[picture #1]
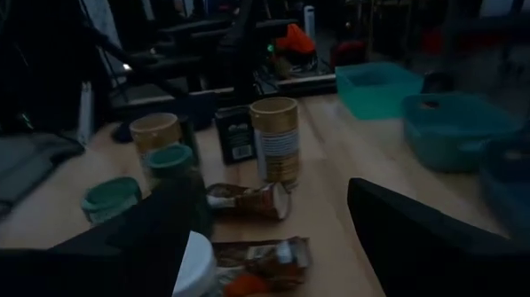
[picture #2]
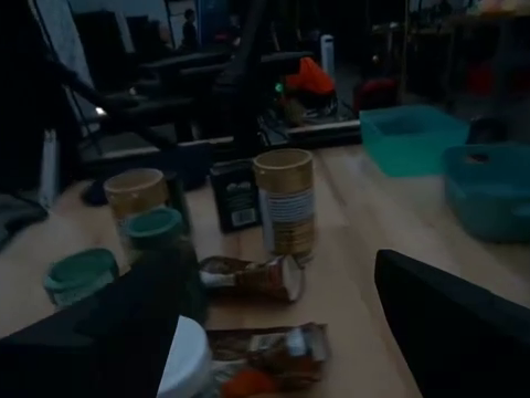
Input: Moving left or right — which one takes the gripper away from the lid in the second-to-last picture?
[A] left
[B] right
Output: B
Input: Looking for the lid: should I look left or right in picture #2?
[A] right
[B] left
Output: B
